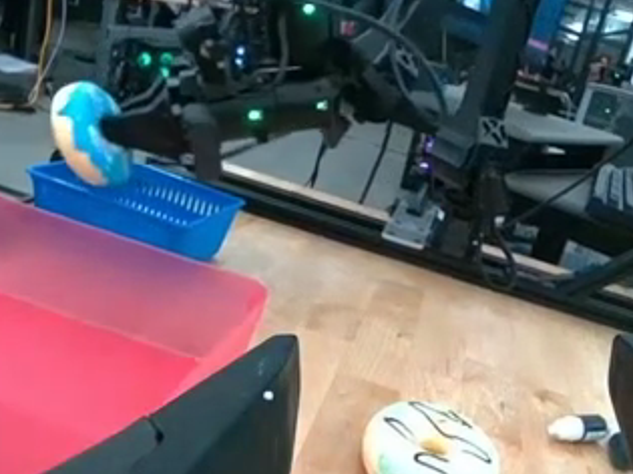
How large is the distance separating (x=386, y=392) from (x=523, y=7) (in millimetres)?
413

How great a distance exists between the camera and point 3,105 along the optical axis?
13.461 feet

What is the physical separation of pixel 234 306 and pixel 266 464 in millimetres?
354

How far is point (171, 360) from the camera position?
0.45 m

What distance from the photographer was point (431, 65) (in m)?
0.61

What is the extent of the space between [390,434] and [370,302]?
24.0cm

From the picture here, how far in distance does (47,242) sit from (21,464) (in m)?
0.21

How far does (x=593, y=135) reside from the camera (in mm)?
1354

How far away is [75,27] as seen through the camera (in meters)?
4.41

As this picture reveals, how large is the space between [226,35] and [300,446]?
0.31m

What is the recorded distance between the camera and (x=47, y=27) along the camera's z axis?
4310mm

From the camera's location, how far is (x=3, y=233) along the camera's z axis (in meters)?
0.47

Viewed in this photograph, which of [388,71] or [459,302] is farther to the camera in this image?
[459,302]

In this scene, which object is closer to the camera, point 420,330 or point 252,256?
point 420,330

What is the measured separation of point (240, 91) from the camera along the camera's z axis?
524 mm

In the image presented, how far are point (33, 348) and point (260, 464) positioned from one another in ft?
1.25

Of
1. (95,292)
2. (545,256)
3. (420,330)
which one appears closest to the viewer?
(95,292)

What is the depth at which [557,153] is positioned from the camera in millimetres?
1235

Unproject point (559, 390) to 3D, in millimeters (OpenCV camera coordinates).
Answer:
(205, 129, 525)

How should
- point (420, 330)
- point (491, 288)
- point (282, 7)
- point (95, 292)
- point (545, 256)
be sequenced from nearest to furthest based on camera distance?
point (95, 292) < point (282, 7) < point (420, 330) < point (491, 288) < point (545, 256)

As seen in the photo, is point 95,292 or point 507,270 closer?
point 95,292

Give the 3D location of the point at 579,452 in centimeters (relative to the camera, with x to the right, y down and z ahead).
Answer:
(18.9, 15.5, 44.6)

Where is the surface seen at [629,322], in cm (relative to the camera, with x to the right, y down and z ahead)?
(35.2, 9.6, 69.3)
